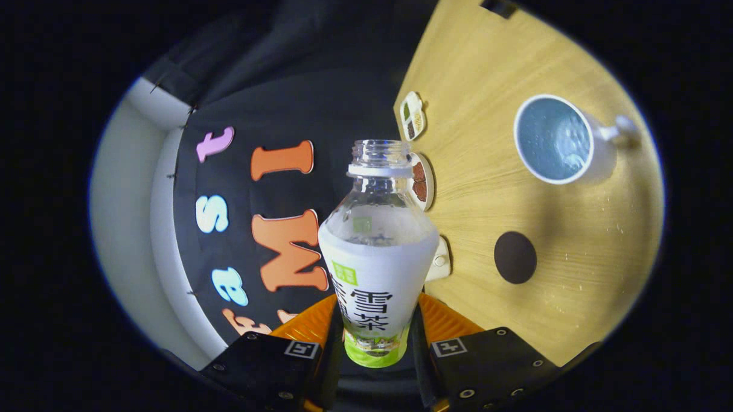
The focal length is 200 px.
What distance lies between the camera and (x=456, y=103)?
0.36m

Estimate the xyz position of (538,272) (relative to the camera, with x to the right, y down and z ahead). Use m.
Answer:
(0.261, 0.117, 0.198)

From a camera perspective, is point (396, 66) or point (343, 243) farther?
point (396, 66)

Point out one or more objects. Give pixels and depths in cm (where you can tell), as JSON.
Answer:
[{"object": "dark round coaster", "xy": [515, 256], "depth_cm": 25.4}, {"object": "white cup", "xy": [559, 140]}, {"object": "bottle", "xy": [377, 256], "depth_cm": 7.4}, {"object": "wooden worktop", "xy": [499, 63]}]

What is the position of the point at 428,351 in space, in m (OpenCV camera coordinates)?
(0.027, 0.077, 0.063)

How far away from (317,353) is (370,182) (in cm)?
9.4

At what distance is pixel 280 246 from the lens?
73.5 cm

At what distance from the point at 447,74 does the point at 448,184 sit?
0.33 m

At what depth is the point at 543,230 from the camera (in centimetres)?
19.7

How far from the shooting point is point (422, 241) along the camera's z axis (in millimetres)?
80

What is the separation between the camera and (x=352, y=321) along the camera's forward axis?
102 millimetres

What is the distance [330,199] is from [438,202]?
421mm

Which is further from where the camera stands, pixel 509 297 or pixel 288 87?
pixel 288 87

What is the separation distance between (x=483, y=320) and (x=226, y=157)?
125.5 cm

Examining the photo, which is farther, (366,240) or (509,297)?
(509,297)

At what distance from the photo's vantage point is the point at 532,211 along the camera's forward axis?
0.723 feet

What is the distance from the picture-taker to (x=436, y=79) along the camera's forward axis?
0.39m

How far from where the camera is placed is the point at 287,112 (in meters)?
0.82
